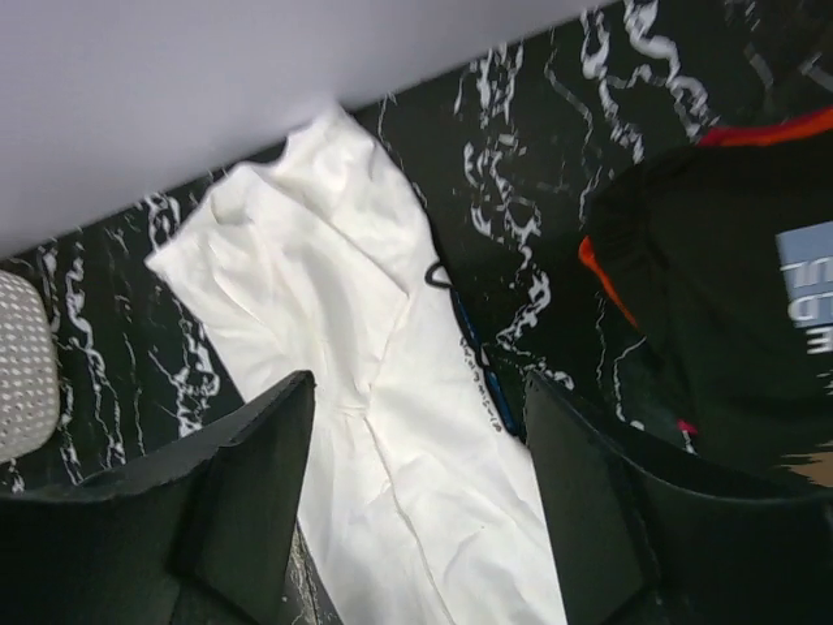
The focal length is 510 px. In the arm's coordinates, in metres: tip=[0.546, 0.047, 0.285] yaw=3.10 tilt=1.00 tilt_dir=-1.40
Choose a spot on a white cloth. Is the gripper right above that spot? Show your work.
White cloth: pixel (302, 257)
Going straight down, the gripper lands at: (523, 372)
Gap right in the image ≈ -0.180 m
Gap up in the image ≈ 0.099 m
Image right, in the arm's axes = (cos(yaw), sin(yaw)) = (cos(3.10), sin(3.10)) = (-0.999, 0.042)
Image up, in the arm's axes = (-sin(yaw), cos(yaw)) = (-0.042, -0.999)
Move = gap right * image right + gap up * image up = -0.180 * (-0.999, 0.042) + 0.099 * (-0.042, -0.999) = (0.176, -0.106) m
Target = tip + move = (0.546, 0.047) + (0.176, -0.106) = (0.722, -0.059) m
Length of the move = sqrt(0.176^2 + (-0.106)^2) = 0.205 m
Lined up (within 0.02 m)? 0.205 >= 0.02, so no
